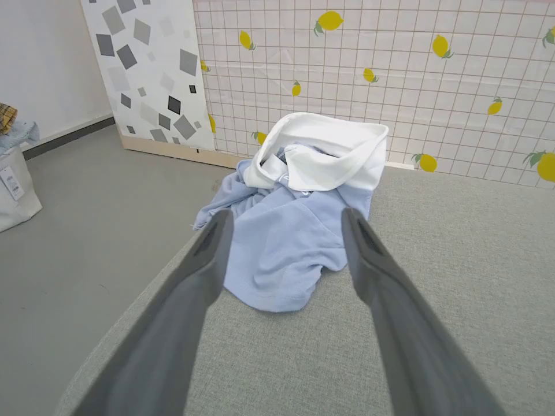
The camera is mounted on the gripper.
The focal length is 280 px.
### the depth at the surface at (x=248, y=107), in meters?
Approx. 1.062 meters.

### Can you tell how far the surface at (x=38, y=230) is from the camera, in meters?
Approx. 0.977 meters.

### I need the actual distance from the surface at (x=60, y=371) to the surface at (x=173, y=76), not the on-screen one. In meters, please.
Approx. 1.015 meters.

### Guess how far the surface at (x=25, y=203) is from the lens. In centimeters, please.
Approx. 99.1 centimeters.

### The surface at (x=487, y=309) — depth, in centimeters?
Approx. 24.3 centimeters.

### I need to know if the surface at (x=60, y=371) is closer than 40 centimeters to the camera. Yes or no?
No.

